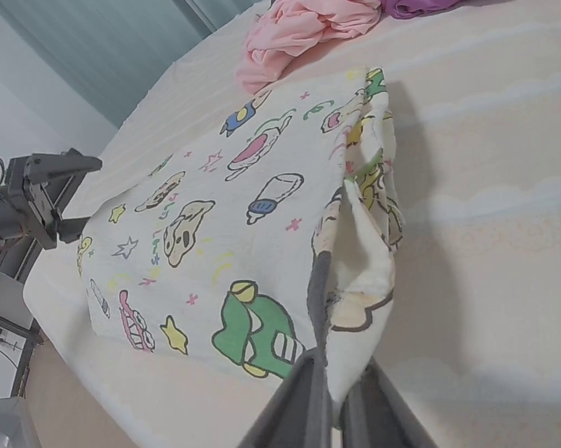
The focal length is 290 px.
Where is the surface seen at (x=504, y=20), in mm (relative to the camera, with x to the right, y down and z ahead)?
(182, -171, 157)

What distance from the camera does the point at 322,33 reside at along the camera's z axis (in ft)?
0.99

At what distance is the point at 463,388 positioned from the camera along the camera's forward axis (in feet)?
0.27

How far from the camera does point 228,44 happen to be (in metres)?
0.77

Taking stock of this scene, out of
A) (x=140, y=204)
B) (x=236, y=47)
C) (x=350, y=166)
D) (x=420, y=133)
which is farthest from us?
(x=236, y=47)

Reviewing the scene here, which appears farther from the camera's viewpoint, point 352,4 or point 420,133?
point 352,4

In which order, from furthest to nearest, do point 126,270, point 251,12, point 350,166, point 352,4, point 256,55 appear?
point 251,12 > point 256,55 > point 352,4 > point 126,270 > point 350,166

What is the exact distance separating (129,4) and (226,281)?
2140mm

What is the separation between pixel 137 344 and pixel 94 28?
2.40 meters

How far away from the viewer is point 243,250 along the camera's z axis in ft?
0.44

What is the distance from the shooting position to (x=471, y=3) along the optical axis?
0.636 ft

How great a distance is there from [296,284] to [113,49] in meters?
2.43

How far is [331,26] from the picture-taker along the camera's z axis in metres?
0.29

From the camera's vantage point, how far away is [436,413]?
0.09 metres

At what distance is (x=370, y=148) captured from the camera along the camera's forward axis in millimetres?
119

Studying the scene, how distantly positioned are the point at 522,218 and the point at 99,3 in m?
2.38

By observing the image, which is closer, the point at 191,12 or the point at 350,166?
the point at 350,166

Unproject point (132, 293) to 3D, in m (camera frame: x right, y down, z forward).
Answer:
(-0.097, 0.046, 0.178)

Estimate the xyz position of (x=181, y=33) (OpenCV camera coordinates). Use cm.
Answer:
(-67.2, -118.5, 157.3)

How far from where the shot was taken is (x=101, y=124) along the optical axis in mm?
2429

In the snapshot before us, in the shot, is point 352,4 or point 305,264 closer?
point 305,264

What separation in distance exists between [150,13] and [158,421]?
2084 millimetres

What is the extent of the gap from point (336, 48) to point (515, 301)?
0.32 m
